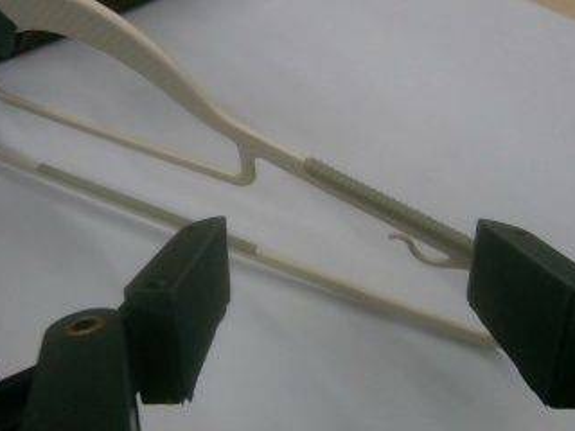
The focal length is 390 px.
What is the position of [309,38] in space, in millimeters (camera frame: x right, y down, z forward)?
(20, -153, 337)

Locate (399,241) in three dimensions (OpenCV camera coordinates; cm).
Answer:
(6.5, 1.5, 22.3)

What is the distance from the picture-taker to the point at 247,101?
0.29m

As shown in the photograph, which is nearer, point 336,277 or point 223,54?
point 336,277

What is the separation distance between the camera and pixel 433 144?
264 millimetres

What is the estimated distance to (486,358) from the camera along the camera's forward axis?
7.28 inches

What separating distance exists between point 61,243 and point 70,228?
0.01 metres

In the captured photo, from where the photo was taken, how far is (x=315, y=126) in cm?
27.8

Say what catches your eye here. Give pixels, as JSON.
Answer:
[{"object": "ridged shoulder", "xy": [374, 198]}]

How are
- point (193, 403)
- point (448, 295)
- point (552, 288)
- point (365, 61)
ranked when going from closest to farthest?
point (552, 288) → point (193, 403) → point (448, 295) → point (365, 61)

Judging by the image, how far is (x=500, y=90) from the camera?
291 millimetres

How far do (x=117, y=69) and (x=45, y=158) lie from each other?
0.322 ft

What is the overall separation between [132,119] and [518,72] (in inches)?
11.90

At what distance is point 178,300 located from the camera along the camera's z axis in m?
0.07

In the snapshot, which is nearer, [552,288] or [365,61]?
[552,288]

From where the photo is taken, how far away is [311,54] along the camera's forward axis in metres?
0.32

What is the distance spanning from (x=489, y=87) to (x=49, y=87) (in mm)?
342

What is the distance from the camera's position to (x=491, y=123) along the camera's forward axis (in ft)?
0.90
